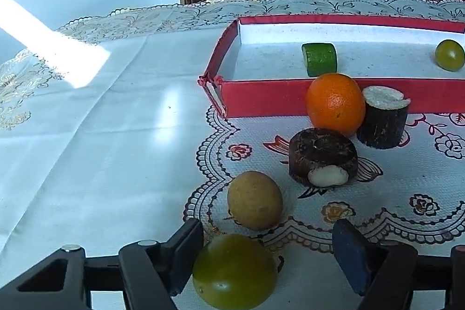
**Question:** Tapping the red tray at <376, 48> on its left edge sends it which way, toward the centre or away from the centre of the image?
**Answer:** away from the centre

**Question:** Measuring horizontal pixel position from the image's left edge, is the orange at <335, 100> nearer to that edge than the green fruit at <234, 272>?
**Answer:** no

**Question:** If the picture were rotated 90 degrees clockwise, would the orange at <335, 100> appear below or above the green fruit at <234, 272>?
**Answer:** below

